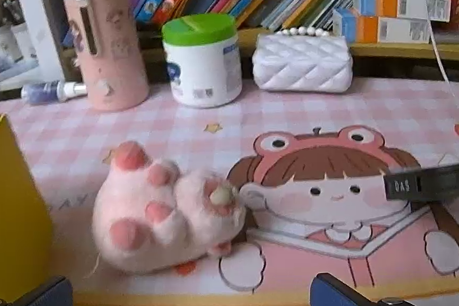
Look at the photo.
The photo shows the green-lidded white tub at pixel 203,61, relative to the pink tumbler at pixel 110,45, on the right.
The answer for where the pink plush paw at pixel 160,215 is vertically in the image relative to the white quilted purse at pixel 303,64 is down.
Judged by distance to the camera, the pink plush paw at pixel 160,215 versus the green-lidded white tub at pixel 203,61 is closer.
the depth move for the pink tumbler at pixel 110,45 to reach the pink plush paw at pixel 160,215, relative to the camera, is closer
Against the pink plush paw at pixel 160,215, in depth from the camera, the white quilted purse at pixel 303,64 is farther.
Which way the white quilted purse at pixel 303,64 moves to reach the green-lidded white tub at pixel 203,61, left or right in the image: left.
